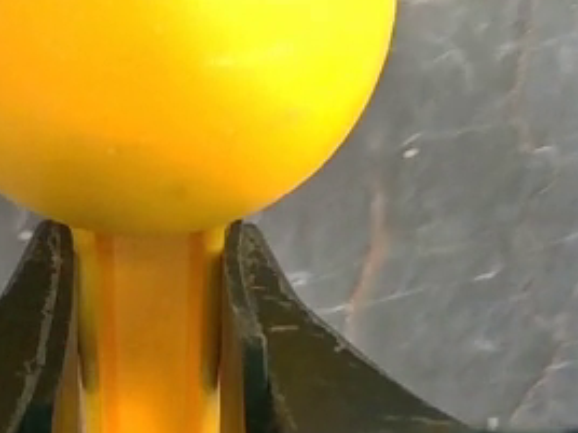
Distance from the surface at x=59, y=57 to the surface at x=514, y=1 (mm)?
129 mm
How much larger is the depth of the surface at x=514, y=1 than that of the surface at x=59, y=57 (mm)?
105 mm
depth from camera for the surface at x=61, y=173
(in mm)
96 mm
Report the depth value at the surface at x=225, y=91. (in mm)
94 mm
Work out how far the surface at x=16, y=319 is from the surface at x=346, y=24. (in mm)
47 mm
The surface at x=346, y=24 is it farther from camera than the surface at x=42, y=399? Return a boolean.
true
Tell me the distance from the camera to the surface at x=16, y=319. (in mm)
97 mm
